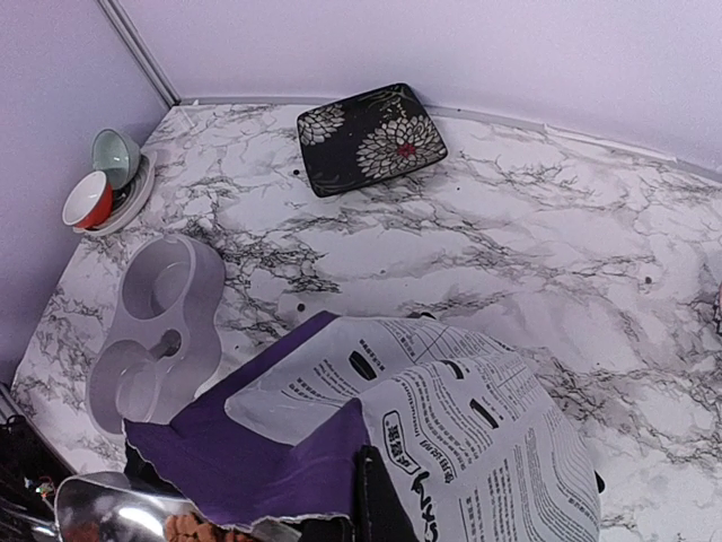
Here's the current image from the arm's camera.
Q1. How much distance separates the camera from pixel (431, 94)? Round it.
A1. 58 centimetres

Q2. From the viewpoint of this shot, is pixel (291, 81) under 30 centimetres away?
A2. No

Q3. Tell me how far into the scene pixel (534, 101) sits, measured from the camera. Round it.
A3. 51 centimetres

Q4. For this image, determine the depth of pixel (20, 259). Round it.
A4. 55 centimetres

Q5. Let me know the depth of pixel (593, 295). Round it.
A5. 39 centimetres

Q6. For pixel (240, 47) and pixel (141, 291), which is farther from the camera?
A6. Pixel (240, 47)

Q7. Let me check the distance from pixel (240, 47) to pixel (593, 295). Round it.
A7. 69 centimetres

